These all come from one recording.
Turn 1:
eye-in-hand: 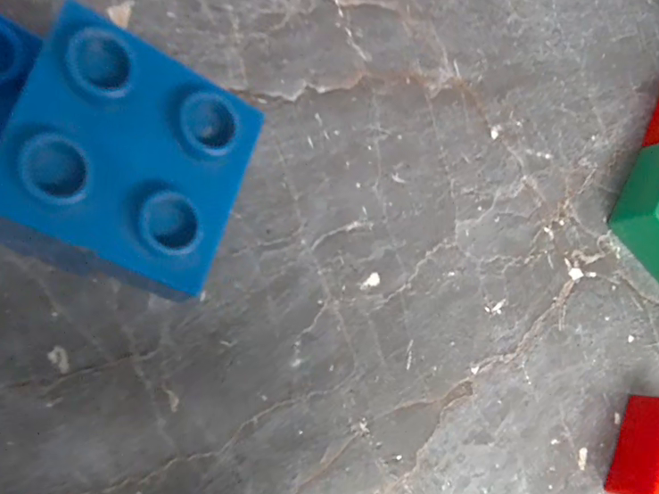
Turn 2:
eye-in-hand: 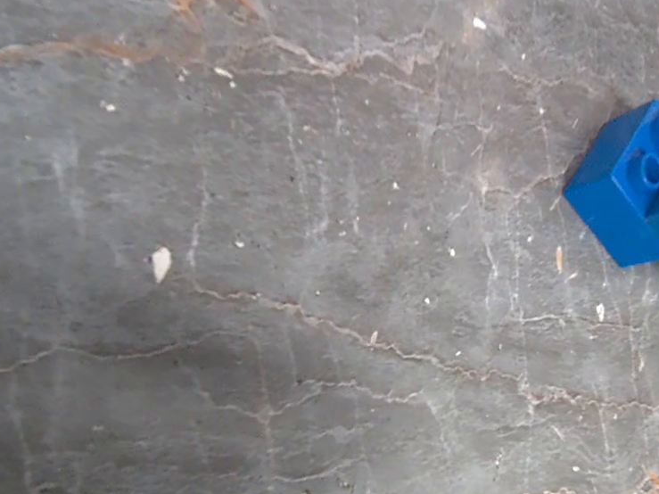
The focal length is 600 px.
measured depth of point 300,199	0.146 m
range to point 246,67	0.147 m
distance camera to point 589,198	0.171 m
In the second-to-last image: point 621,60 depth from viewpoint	0.201 m
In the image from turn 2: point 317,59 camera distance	0.155 m
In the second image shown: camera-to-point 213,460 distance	0.128 m
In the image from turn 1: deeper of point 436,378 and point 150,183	point 436,378
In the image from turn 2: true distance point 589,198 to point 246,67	0.100 m
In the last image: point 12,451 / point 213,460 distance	0.037 m
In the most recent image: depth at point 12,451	0.116 m
